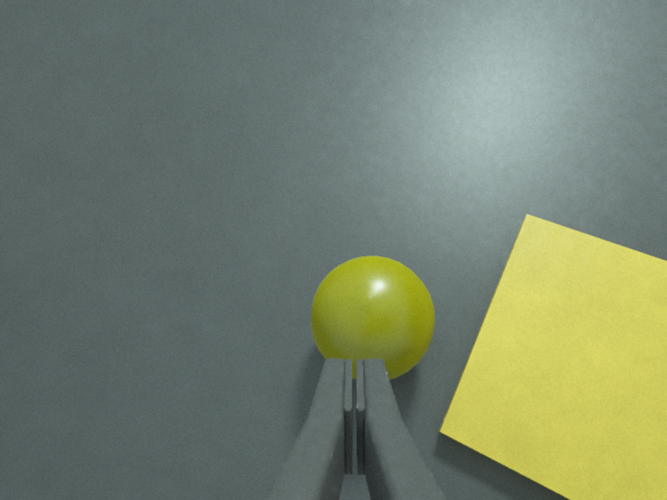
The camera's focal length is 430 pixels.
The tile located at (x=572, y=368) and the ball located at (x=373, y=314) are 9 centimeters apart.
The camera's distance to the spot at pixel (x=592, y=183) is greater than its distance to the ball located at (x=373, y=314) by 6 centimeters.
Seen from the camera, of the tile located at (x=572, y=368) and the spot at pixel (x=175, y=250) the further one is the spot at pixel (x=175, y=250).
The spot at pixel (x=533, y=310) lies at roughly 18 centimeters from the camera.
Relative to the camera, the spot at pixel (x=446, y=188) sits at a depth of 22 centimeters.
